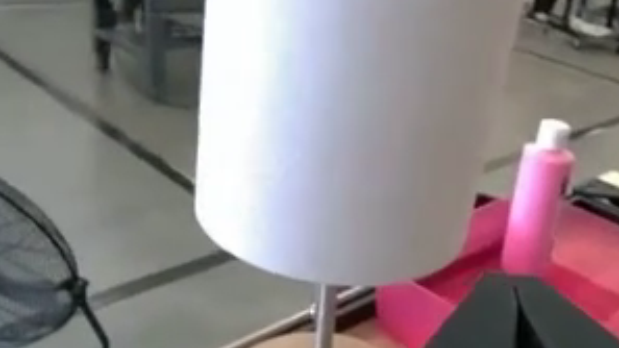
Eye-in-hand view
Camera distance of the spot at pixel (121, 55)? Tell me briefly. About 448.4 centimeters.
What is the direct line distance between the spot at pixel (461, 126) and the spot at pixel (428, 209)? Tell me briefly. 4.4 centimeters or so.
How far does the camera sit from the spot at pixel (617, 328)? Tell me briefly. It's roughly 53.4 centimeters from the lens.
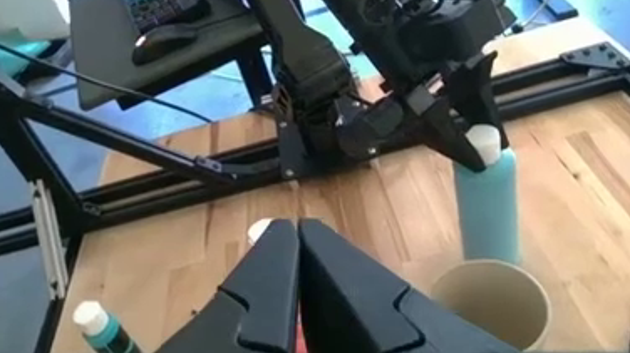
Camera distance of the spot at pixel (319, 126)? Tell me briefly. About 67.5 centimeters.
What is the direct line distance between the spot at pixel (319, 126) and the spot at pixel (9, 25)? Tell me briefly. 338.2 centimeters or so.
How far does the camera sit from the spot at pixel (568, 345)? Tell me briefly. It's roughly 48.5 centimeters from the lens.
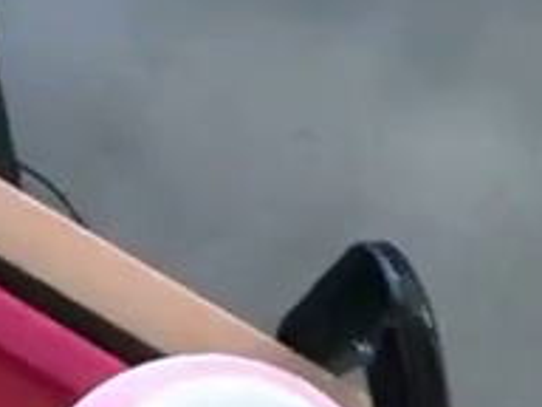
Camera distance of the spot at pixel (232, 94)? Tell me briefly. About 126.9 centimeters.
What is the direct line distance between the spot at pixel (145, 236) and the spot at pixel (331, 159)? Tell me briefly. 27.3 centimeters or so.
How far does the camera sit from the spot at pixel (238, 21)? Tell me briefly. It's roughly 131.1 centimeters from the lens.
